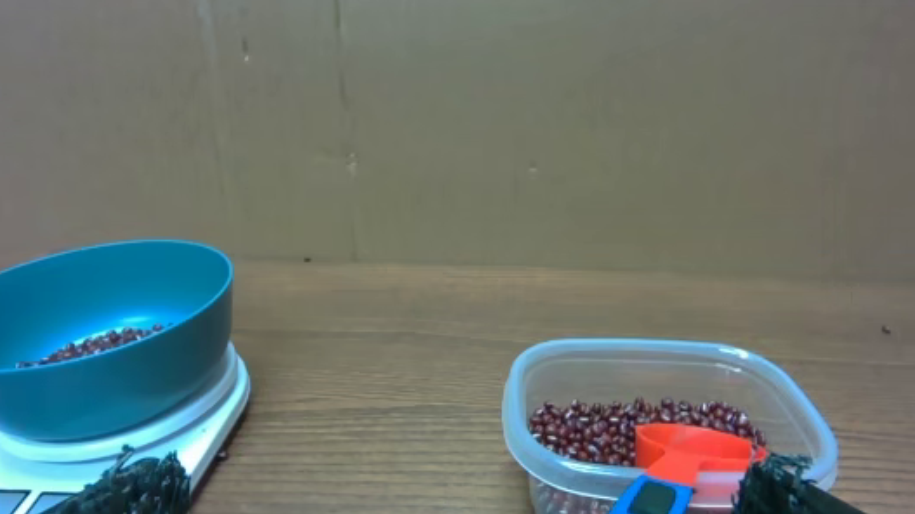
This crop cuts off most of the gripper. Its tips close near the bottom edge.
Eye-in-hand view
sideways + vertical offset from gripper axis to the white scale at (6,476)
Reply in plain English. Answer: The in-plane displacement from the gripper axis to the white scale at (6,476) amounts to 0.262 meters left and 0.161 meters down.
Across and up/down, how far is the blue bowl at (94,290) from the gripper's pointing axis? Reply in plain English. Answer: Aligning the claw with the blue bowl at (94,290) in the gripper's own frame takes 0.273 meters left and 0.104 meters down.
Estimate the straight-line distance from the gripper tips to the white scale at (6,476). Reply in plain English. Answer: The Euclidean distance from the gripper fingertips to the white scale at (6,476) is 0.351 meters.
